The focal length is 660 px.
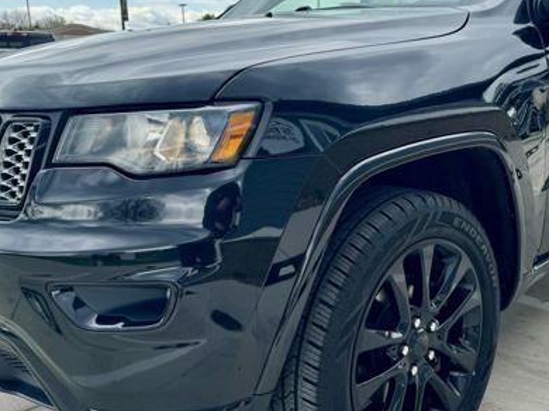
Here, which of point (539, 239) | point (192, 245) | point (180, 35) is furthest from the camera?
point (539, 239)

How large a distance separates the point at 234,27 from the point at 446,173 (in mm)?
748

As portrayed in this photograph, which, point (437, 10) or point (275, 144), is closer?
point (275, 144)

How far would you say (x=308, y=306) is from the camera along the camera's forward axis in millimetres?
1487

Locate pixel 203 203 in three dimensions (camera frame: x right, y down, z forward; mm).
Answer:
(-136, -5, 1298)

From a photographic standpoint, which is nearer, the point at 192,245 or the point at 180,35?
the point at 192,245

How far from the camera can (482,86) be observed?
1.79 meters

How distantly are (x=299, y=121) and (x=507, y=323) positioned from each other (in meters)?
1.94

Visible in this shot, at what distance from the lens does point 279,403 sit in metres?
1.56

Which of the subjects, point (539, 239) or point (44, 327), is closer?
point (44, 327)

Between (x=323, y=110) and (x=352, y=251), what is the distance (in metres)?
0.33

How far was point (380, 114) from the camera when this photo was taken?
4.98 ft

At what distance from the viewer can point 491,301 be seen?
1.91 m

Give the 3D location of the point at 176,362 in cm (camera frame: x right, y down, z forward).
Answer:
(-19, 31, 133)

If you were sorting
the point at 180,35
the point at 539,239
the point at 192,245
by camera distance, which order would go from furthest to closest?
the point at 539,239 → the point at 180,35 → the point at 192,245

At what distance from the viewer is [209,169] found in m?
1.33

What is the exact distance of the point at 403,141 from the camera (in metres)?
1.58

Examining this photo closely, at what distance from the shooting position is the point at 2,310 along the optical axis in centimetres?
147

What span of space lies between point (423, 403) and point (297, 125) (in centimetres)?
92

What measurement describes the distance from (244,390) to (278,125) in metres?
0.56

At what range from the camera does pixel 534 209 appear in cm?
203

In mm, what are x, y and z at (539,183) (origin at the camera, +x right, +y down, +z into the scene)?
(846, -69, 2040)

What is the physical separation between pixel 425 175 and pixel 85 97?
96 centimetres
